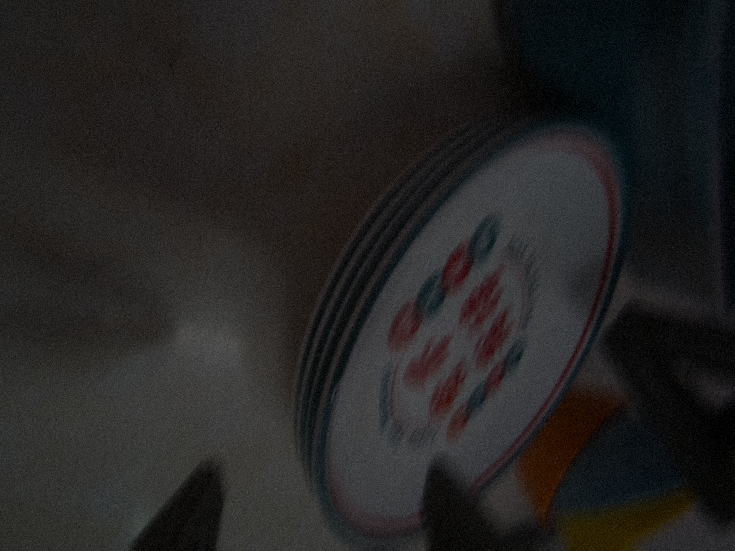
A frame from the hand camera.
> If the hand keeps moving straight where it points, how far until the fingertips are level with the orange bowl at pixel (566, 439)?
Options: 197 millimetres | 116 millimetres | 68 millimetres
116 millimetres
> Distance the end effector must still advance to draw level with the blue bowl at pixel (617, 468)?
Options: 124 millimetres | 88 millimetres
88 millimetres
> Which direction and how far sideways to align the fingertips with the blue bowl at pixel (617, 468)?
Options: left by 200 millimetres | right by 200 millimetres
right by 200 millimetres
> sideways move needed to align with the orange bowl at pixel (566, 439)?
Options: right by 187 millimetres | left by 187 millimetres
right by 187 millimetres
